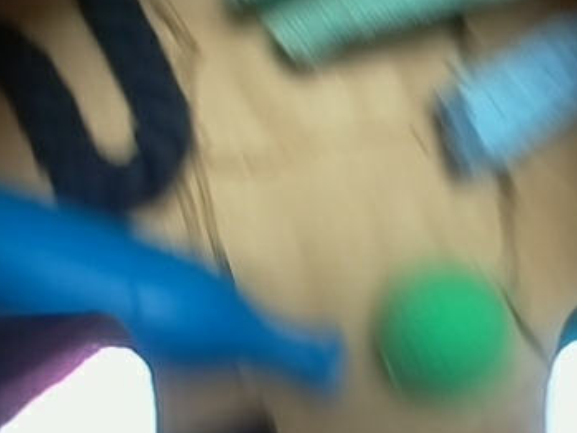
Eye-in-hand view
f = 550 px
Of the two, the surface at (71, 270) and the light-blue sponge at pixel (531, 93), which one is farther back? Answer: the light-blue sponge at pixel (531, 93)
Of the two, the surface at (154, 189) and the surface at (139, 316), which one is farther back? Answer: the surface at (154, 189)
Of the two, the surface at (52, 260) and the surface at (15, 30), which one is farther back? Answer: the surface at (15, 30)
For this image, determine the depth of the surface at (227, 9). Answer: approx. 7.0 inches
How far into the scene is the surface at (300, 86), counting from the camera? Answer: approx. 7.0 inches
How far is it from the surface at (52, 260) over to the light-blue sponge at pixel (531, 93)? Answer: approx. 6.1 inches
